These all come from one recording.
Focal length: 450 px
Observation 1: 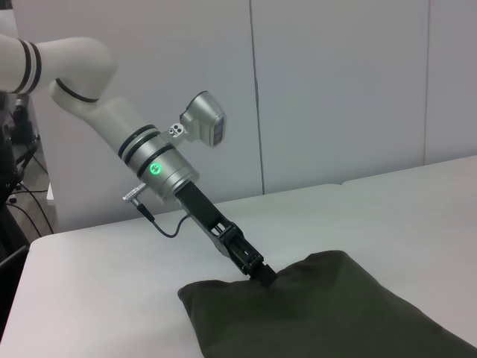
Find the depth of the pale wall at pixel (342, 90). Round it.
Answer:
36 in
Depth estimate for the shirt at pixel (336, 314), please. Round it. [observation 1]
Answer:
20 in
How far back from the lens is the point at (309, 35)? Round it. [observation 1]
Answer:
34 in
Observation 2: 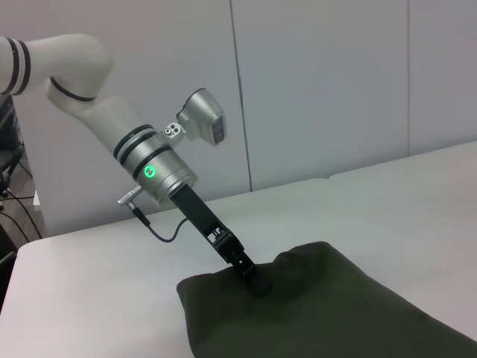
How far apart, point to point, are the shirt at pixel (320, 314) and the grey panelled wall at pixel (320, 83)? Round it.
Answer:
22 in
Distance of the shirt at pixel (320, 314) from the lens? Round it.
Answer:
19 in
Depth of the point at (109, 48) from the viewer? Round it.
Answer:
31 in
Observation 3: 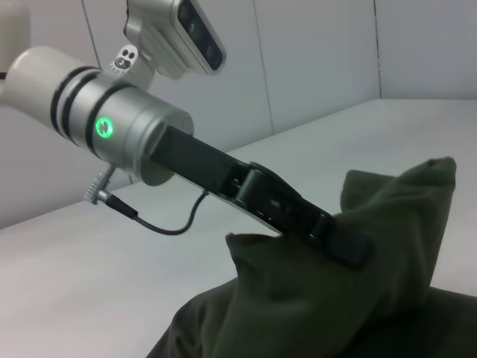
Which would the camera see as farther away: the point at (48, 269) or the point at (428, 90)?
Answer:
the point at (428, 90)
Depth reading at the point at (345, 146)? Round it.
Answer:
36 in
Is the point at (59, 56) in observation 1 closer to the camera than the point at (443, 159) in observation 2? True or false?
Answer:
true
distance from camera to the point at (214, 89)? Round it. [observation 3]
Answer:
40 in
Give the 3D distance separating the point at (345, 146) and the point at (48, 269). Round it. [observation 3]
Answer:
23 in
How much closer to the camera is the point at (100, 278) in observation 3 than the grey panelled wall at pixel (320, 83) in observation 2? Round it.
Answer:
14 in
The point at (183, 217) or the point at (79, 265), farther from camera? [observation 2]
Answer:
the point at (183, 217)
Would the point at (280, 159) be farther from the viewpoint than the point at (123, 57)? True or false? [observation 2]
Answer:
true
